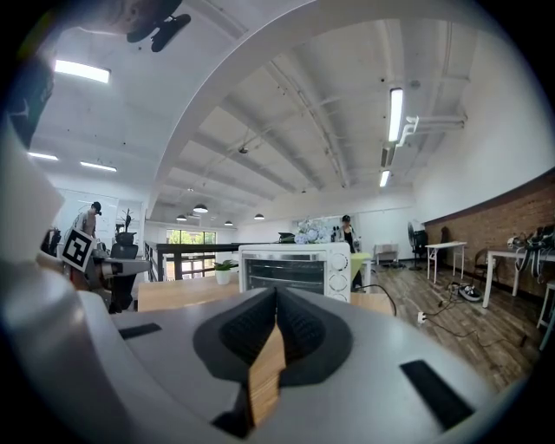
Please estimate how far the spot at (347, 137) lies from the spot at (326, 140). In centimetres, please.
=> Roughly 65.4cm
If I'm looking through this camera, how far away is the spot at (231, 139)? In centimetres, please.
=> Roughly 316.1cm
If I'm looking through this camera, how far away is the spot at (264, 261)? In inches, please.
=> Roughly 20.0in
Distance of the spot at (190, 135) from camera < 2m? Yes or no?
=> Yes
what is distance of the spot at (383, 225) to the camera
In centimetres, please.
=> Roughly 486.0cm
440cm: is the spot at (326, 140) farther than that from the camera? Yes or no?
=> No
